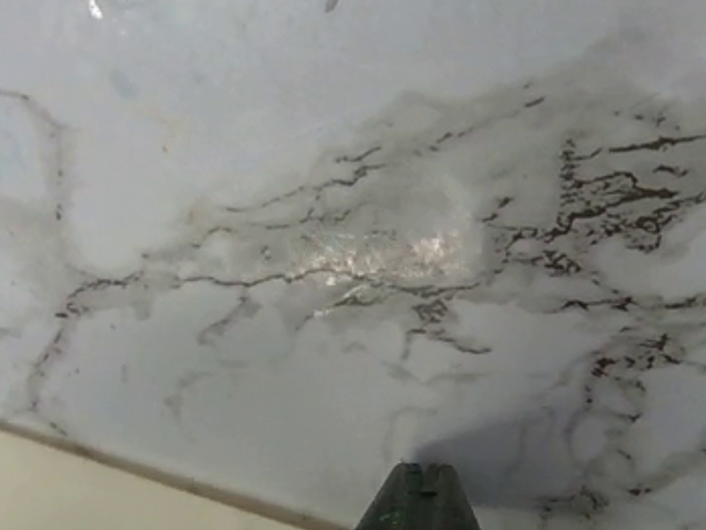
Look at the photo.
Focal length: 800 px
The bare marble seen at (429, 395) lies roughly 2 cm from the fingertips.
